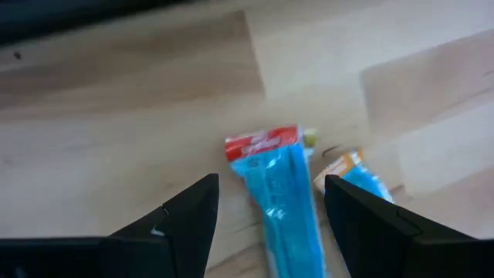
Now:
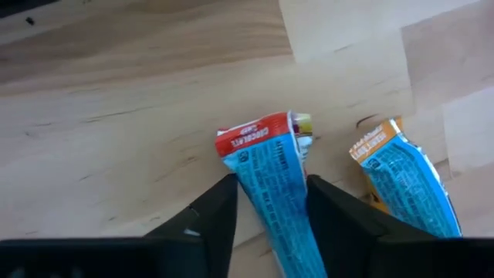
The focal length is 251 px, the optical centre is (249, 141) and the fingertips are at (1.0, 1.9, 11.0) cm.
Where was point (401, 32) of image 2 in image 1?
[362, 74]
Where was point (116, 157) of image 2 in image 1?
[102, 181]
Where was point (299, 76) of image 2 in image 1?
[270, 109]
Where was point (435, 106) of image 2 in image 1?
[390, 139]
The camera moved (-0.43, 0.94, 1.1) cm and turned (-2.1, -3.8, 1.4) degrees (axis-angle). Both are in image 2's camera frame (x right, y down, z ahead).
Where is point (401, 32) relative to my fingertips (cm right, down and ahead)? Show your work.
Match in image 1: (362, 74)
Lens distortion: small
Without the rotation = (362, 74) rotated by (2.1, 3.8, -1.4) degrees = (382, 59)
Disparity in y = 59 - 32 = 27 px
Pixels from centre = 59 - 141 = -82 px
Depth = (focal length * move down - pixels from centre * move ahead) / disparity = (251 * 0.94 - (-82) * 1.1) / 27 = (235.94 - (-90.2)) / 27 = 326.14 / 27 = 12.1 cm
Right of the camera ≈ 7.5 cm
Down from the camera ≈ -5.3 cm
From the fingertips = (right, down, depth) - fingertips = (7.5, -5.3, 12.1) - (1.0, 1.9, 11.0) = (6.5, -7.2, 1.1) cm
If I closed now, would that point be between the fingertips? no
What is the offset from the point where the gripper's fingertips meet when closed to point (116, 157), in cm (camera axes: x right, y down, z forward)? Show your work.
Match in image 1: (102, 181)
Lens distortion: small
Without the rotation = (102, 181) rotated by (2.1, 3.8, -1.4) degrees = (125, 174)
Disparity in y = 174 - 157 = 17 px
Pixels from centre = 174 - 141 = 33 px
Depth = (focal length * move down - pixels from centre * move ahead) / disparity = (251 * 0.94 - 33 * 1.1) / 17 = (235.94 - 36.3) / 17 = 199.64 / 17 = 11.7 cm
Right of the camera = (x - centre x) * depth / focal length = (116 - 249) * 11.7 / 251 = -6.2 cm
Down from the camera = (y - centre y) * depth / focal length = (157 - 141) * 11.7 / 251 = 0.7 cm
From the fingertips = (right, down, depth) - fingertips = (-6.2, 0.7, 11.7) - (1.0, 1.9, 11.0) = (-7.2, -1.2, 0.7) cm
If I closed now, would that point be between the fingertips? no
